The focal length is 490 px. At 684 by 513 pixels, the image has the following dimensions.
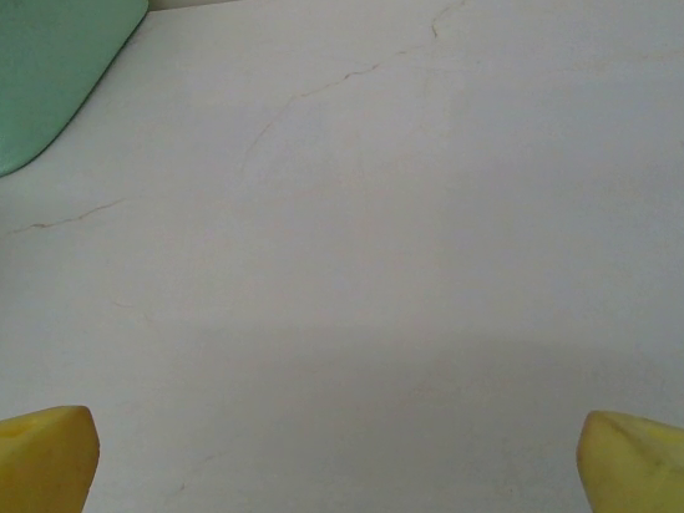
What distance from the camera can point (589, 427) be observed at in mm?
92

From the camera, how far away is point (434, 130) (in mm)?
249

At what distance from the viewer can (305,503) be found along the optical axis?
0.148 m

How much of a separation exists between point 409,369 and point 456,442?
0.029m

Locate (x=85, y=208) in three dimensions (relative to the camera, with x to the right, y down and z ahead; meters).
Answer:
(-0.133, -0.025, 0.250)

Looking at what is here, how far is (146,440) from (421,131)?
18.7 cm

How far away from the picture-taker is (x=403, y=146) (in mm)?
245

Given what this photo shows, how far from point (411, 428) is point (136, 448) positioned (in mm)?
94

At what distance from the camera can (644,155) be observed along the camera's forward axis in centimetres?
21.9

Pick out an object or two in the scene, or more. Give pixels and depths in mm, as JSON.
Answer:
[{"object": "case", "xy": [23, 65], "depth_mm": 266}]

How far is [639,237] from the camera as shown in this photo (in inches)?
7.57

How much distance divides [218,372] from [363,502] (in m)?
0.069

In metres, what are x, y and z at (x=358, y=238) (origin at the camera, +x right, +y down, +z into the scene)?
(0.007, -0.008, 0.212)

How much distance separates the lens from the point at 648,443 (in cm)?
7.7

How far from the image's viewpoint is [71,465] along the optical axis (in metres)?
0.086

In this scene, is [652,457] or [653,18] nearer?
[652,457]

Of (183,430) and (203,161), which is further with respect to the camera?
(203,161)

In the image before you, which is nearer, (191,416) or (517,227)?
(191,416)
